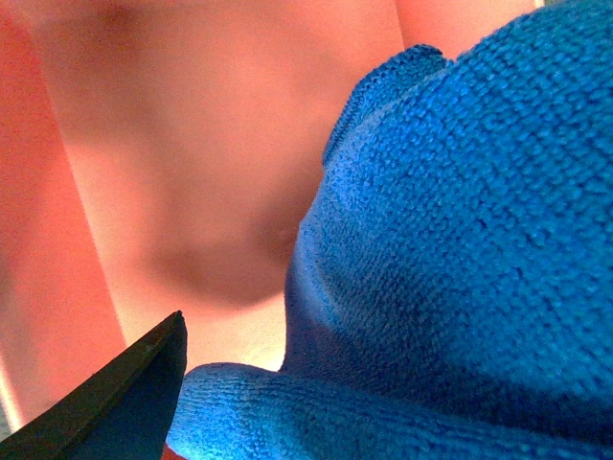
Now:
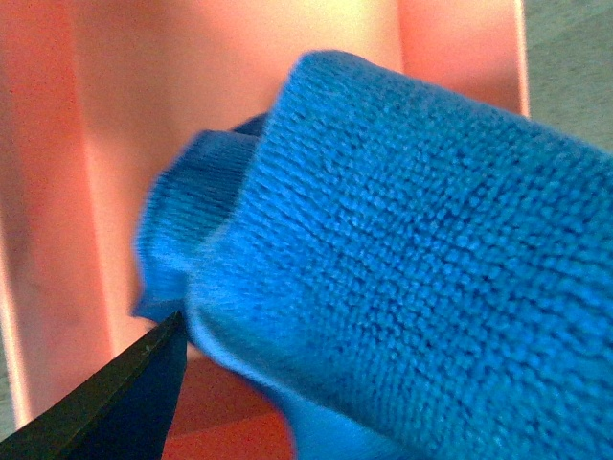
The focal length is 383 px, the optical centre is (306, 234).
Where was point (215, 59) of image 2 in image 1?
[197, 89]
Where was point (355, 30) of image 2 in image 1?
[348, 22]
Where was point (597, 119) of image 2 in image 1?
out of view
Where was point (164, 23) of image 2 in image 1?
[136, 60]
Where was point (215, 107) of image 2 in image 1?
[206, 142]
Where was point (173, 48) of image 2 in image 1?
[151, 86]
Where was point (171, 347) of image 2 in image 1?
on the gripper
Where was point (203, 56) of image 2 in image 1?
[184, 87]
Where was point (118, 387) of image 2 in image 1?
on the gripper
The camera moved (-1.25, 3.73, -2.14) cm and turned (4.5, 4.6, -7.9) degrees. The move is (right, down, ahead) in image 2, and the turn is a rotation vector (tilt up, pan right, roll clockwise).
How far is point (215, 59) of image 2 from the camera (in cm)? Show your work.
Match in image 1: (197, 89)
Lens distortion: small
With the camera's turn undone = (197, 89) rotated by (-4.5, -4.6, 7.9) degrees = (186, 104)
Parallax in y = 104 − 59 = 45 px
Pixels from centre = 104 − 234 = -130 px
Depth = (focal length × move down − pixels from centre × move ahead) / parallax = (383 × 3.73 − (-130) × (-2.14)) / 45 = (1428.59 − 278.2) / 45 = 1150.39 / 45 = 25.6 cm
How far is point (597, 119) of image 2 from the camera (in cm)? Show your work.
Match in image 1: out of view, so can't triangulate
Depth by eye ≈ 35.8 cm
